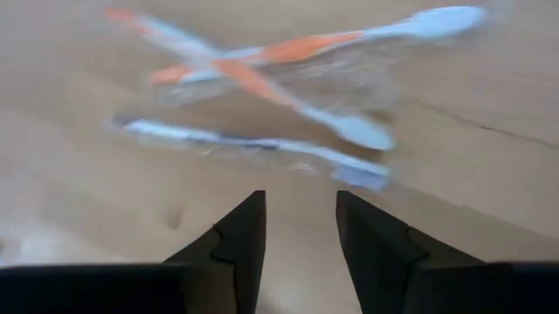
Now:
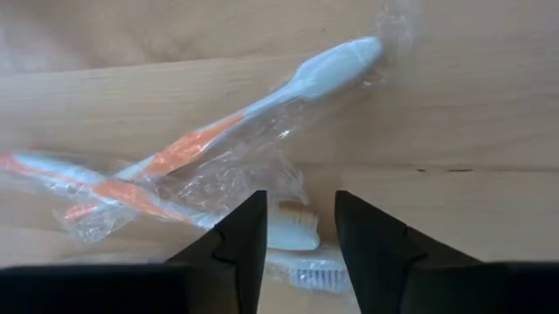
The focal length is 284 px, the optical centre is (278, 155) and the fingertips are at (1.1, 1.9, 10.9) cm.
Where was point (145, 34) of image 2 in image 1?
out of view
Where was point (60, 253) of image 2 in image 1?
[127, 110]
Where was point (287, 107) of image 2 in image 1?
[395, 41]
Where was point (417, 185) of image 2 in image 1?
[457, 131]
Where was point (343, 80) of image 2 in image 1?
[445, 33]
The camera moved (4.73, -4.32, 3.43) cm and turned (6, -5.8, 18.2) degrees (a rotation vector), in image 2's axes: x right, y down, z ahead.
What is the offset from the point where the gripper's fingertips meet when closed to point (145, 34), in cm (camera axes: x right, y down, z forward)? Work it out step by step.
Match in image 1: out of view, so can't triangulate
Estimated depth ≈ 12.5 cm
Right of the camera = (x - centre x) × depth / focal length = (145 - 278) × 12.5 / 284 = -5.9 cm
Down from the camera = (y - centre y) × depth / focal length = (34 - 155) × 12.5 / 284 = -5.3 cm
Offset = (right, down, depth) - fingertips = (-5.9, -5.3, 12.5) - (1.1, 1.9, 10.9) = (-7.0, -7.2, 1.6) cm
Would closing now pinch that exact spot? no
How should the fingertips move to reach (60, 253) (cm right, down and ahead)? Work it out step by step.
Match in image 1: (127, 110)
Lens distortion: small
With the camera's turn undone = (127, 110) rotated by (-6, 5.8, -18.2) degrees = (161, 183)
Disparity in x = 161 - 60 = 101 px
Pixels from centre = 161 - 278 = -117 px
Depth = (focal length × move right - pixels from centre × move ahead) / disparity = (284 × 4.73 - (-117) × 3.43) / 101 = (1343.32 - (-401.31)) / 101 = 1744.63 / 101 = 17.3 cm
Right of the camera = (x - centre x) × depth / focal length = (60 - 278) × 17.3 / 284 = -13.3 cm
Down from the camera = (y - centre y) × depth / focal length = (253 - 155) × 17.3 / 284 = 6.0 cm
Offset = (right, down, depth) - fingertips = (-13.3, 6.0, 17.3) - (1.1, 1.9, 10.9) = (-14.4, 4.1, 6.4) cm
Would closing now pinch that exact spot? no
